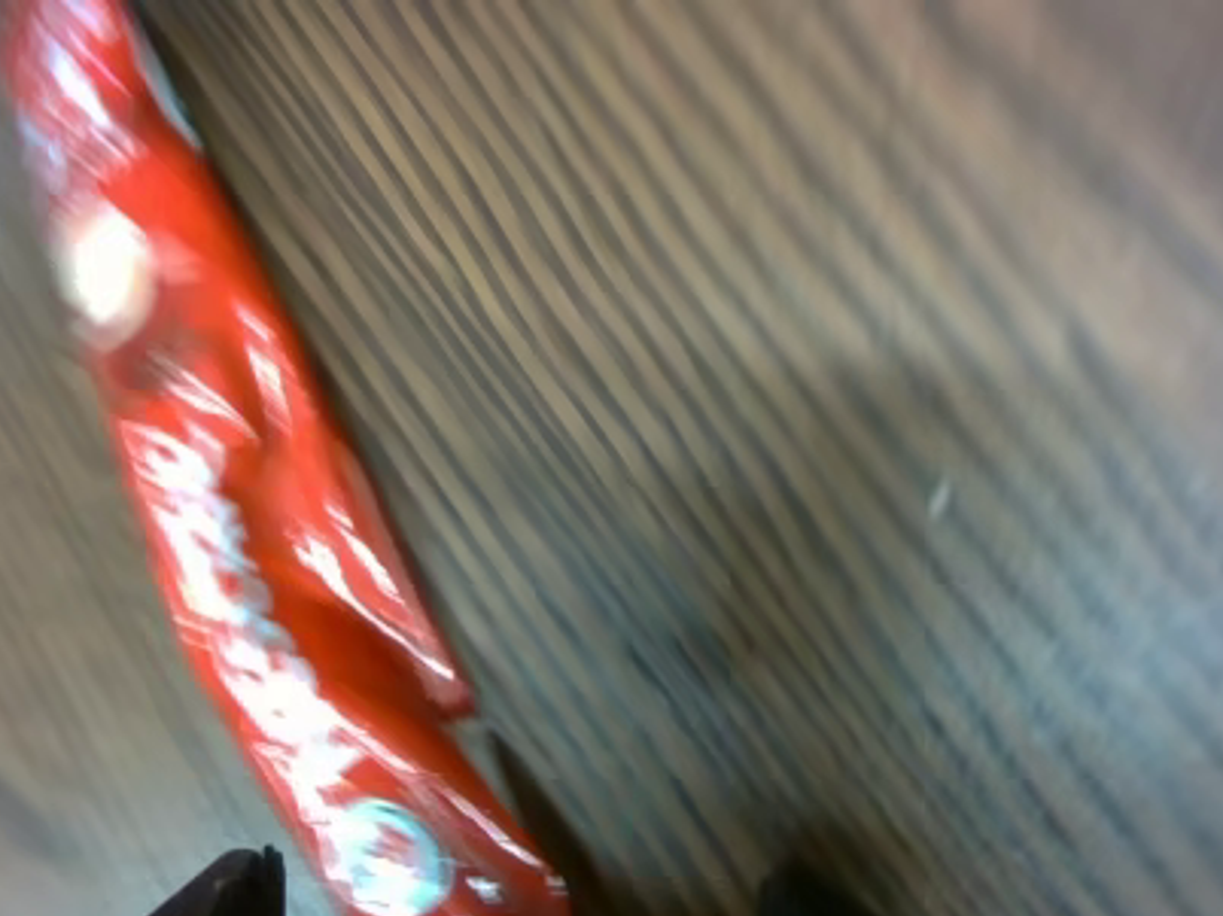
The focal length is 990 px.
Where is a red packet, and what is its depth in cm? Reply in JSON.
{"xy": [314, 649], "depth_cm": 12.3}
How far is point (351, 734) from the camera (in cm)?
12.0
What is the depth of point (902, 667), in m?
0.109
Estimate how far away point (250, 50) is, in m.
0.138
